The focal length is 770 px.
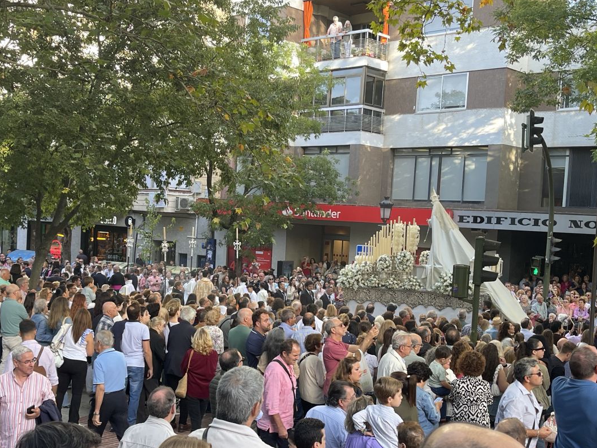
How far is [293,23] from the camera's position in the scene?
114 ft

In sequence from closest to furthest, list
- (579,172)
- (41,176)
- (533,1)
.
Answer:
(41,176) → (533,1) → (579,172)

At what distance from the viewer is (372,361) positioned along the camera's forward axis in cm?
989

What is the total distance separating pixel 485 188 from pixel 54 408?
97.4 feet

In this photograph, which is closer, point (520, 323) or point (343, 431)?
point (343, 431)

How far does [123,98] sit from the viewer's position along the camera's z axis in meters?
12.8

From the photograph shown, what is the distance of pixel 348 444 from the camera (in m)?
5.53

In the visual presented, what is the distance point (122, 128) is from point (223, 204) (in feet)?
11.2

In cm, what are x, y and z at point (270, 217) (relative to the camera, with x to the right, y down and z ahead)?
(-120, -27, 3216)

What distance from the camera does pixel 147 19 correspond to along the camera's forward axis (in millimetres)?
12607

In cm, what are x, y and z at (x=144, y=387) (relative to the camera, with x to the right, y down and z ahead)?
(-212, 227, 1045)

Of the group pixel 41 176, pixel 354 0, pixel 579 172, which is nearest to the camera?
pixel 41 176

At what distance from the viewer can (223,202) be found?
13.5 meters

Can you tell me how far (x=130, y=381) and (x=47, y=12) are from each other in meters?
5.70

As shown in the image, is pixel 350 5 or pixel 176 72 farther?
pixel 350 5

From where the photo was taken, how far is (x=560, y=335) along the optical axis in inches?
461

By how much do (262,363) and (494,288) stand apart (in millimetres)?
10275

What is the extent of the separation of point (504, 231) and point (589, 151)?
4.92 meters

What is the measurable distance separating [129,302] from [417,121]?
88.7ft

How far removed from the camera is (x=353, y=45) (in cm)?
3730

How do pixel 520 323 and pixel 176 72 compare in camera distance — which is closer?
pixel 176 72

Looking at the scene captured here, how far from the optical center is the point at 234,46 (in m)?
14.8

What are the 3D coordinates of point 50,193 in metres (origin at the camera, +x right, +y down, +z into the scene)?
(-5.52, -0.67, 17.07)
